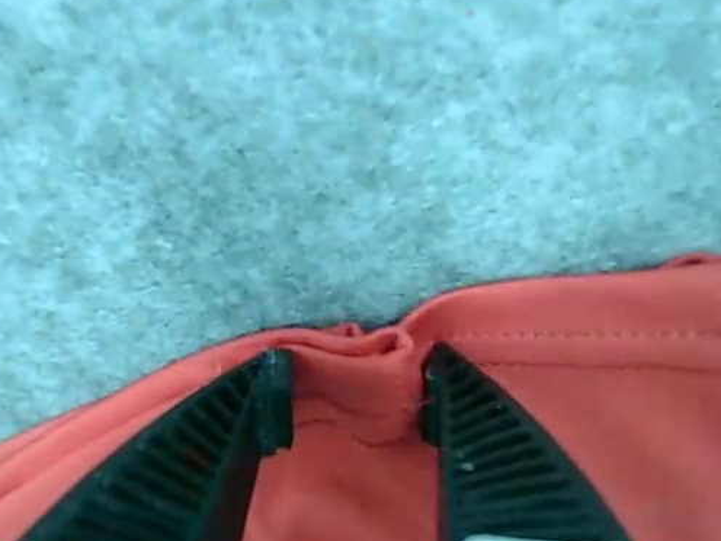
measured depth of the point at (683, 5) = 95 mm
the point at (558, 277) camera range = 115 mm
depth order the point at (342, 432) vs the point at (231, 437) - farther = the point at (342, 432)
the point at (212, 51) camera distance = 97 mm
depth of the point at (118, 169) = 107 mm
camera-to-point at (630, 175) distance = 107 mm
